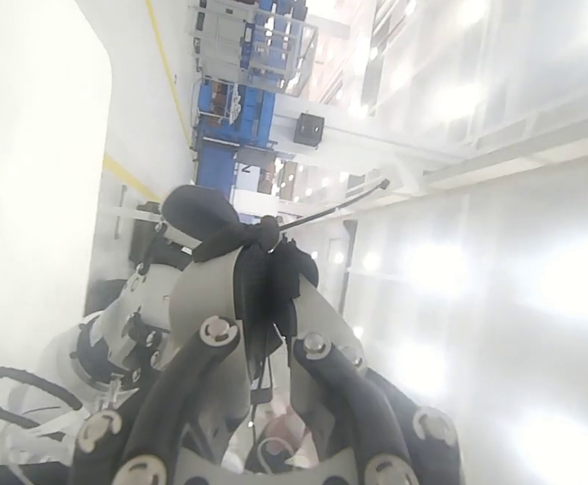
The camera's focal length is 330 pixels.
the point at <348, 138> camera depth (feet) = 17.0
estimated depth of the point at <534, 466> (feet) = 10.4
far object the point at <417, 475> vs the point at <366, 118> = point at <366, 118>
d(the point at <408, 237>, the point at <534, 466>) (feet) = 10.4
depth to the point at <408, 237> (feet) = 17.7
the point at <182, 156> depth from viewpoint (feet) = 15.8
